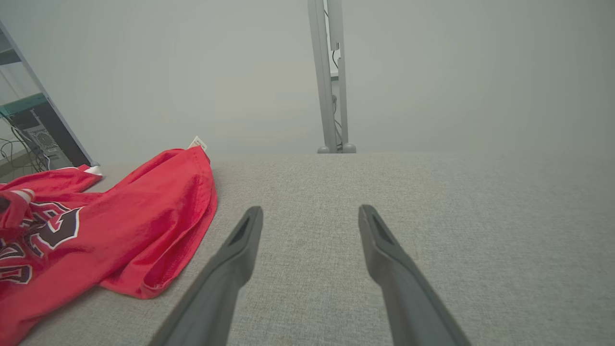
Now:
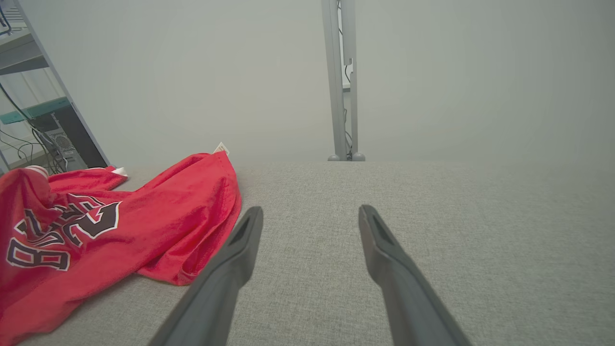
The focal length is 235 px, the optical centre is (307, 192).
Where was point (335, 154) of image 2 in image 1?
[325, 146]
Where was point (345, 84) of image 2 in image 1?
[333, 72]
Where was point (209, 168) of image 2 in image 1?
[182, 165]
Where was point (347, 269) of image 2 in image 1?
[327, 277]
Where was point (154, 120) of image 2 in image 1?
[135, 114]
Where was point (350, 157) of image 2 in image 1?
[341, 148]
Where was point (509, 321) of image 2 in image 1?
[505, 335]
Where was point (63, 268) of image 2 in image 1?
[24, 281]
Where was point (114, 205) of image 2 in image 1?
[75, 212]
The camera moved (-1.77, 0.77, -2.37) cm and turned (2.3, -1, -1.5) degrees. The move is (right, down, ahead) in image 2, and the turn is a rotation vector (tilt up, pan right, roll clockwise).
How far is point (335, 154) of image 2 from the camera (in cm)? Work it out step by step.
In image 1: (325, 146)
Lens distortion: small
With the camera's turn undone = (325, 146) rotated by (-2.3, 1, 1.5) degrees = (330, 156)
Disparity in x = 330 - 335 = -5 px, too small to triangulate
Depth ~ 74.1 cm
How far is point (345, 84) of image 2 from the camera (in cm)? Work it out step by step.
In image 1: (333, 72)
Lens distortion: small
With the camera's turn undone = (333, 72) rotated by (-2.3, 1, 1.5) degrees = (340, 84)
Disparity in x = 340 - 345 = -5 px, too small to triangulate
Depth ~ 63.9 cm
